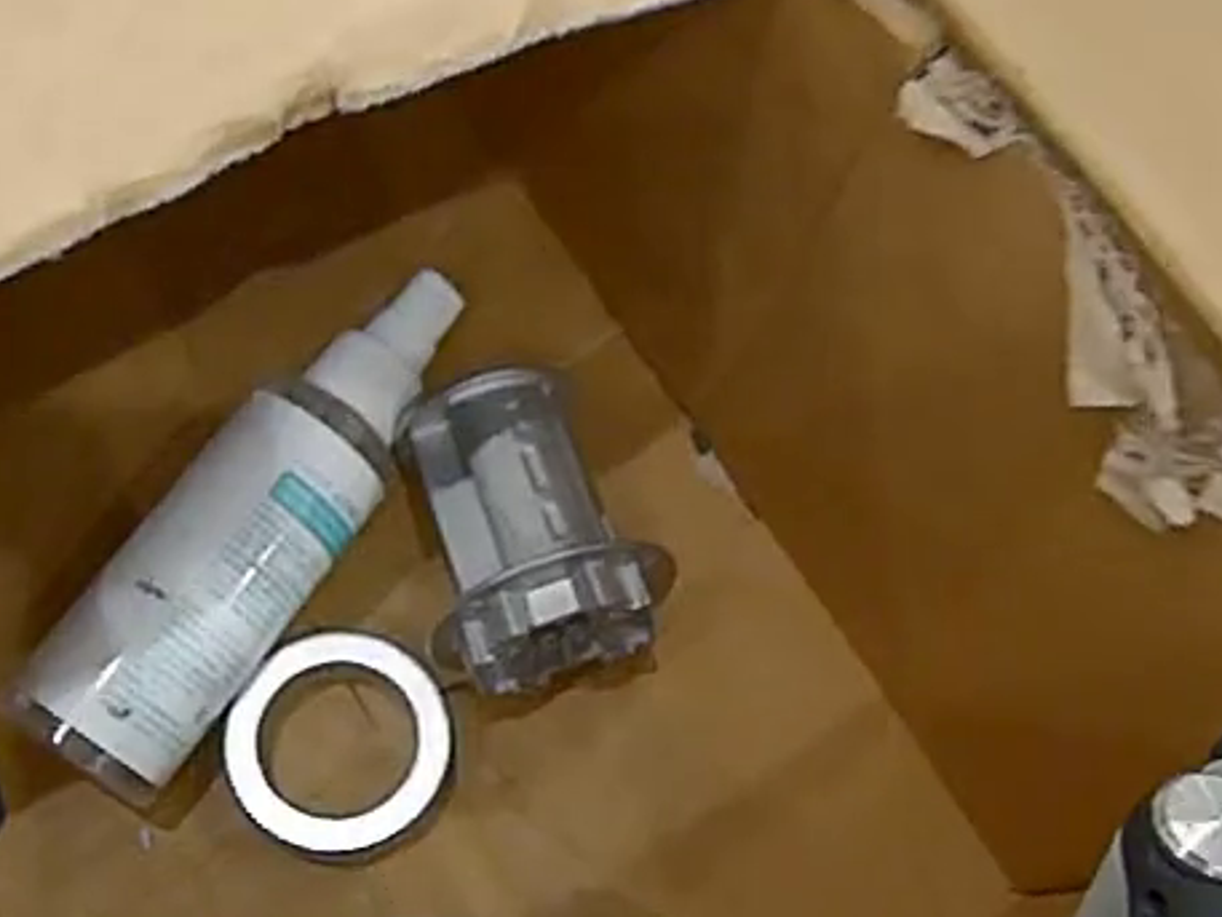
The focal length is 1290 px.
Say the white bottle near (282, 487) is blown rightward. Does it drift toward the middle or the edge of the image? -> the middle
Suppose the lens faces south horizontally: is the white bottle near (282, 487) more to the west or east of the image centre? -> east
